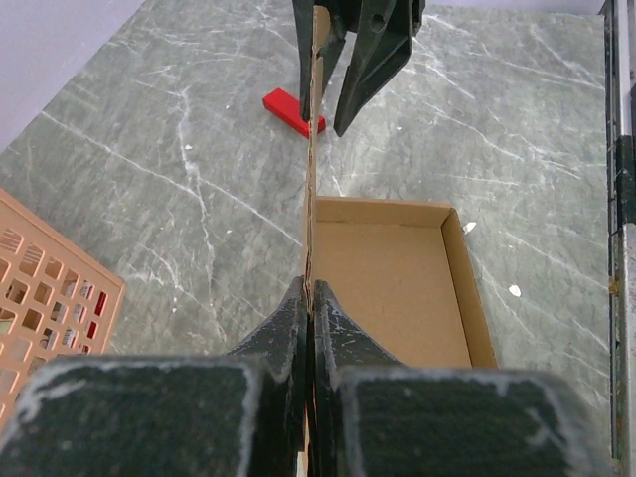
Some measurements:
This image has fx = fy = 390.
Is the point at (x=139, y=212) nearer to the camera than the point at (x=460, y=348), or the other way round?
The point at (x=460, y=348).
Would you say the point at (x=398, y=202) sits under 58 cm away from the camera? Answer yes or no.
Yes.
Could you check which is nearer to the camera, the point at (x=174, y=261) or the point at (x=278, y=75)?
The point at (x=174, y=261).
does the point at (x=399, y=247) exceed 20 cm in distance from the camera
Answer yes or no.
Yes.
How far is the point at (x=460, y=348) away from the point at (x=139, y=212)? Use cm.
Around 35.2 cm.
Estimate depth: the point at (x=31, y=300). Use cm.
Around 27.2 cm.
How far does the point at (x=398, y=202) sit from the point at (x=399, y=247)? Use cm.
Around 4.2 cm.
